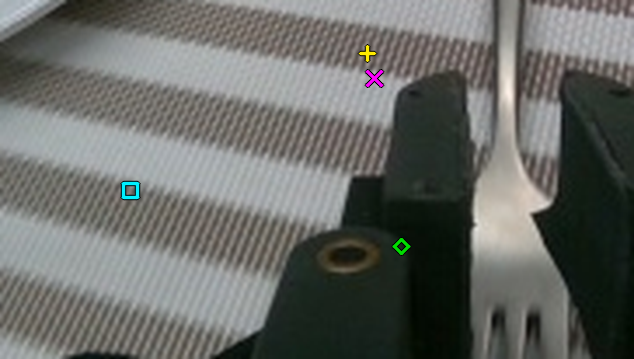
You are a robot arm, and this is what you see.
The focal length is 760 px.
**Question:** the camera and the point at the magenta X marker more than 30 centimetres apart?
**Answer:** no

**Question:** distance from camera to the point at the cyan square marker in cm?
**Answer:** 16.2

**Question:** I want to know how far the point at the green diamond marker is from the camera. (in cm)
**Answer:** 7.4

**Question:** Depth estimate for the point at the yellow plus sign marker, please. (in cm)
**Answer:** 15.8

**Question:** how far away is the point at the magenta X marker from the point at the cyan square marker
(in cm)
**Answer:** 5.4

